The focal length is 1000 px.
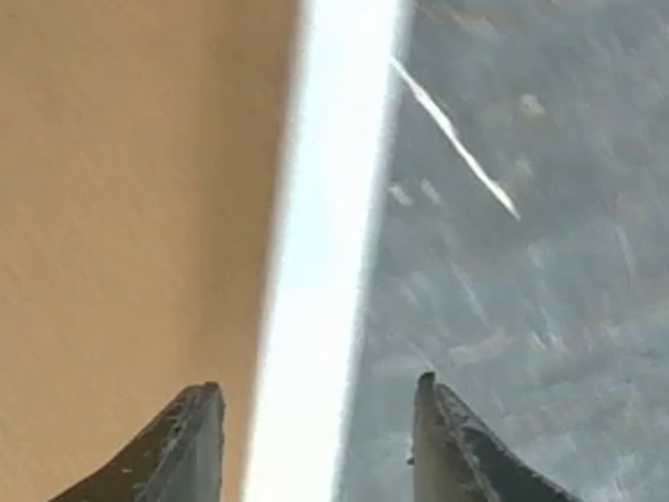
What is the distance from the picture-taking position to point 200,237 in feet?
0.635

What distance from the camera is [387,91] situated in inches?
8.32

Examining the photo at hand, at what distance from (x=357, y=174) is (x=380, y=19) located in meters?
0.030

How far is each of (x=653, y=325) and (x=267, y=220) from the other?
107 mm

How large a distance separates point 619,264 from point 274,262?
3.50 inches

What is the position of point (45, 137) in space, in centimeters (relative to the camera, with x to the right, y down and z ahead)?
(-5.2, -2.0, 18.0)

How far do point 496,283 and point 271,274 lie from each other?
59mm

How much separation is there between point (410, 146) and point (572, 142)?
3.9cm

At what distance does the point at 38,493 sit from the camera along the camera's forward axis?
0.194m

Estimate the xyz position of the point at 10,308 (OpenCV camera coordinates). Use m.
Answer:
(-0.060, 0.011, 0.185)

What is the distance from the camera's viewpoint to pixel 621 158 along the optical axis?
0.231m

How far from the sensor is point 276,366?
208mm

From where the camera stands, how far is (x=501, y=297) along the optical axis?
23.2cm

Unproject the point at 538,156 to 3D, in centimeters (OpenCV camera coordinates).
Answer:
(4.5, -2.1, 22.5)

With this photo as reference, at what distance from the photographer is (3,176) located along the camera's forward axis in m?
0.179

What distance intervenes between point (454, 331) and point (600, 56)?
0.069m

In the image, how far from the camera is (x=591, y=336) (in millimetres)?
242

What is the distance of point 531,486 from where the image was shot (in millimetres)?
102
